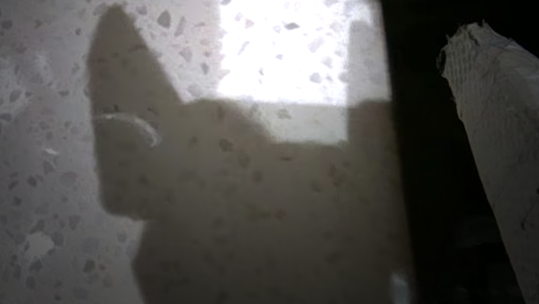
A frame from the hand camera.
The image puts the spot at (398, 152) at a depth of 17 centimetres.
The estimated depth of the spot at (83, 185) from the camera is 17 centimetres.
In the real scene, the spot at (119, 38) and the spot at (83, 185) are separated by 4 centimetres, point to point.
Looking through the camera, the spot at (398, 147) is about 17 centimetres away.
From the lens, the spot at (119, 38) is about 18 centimetres away.
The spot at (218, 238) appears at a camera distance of 17 centimetres.
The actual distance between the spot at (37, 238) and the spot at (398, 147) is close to 9 centimetres.
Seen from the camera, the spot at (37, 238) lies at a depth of 17 centimetres.
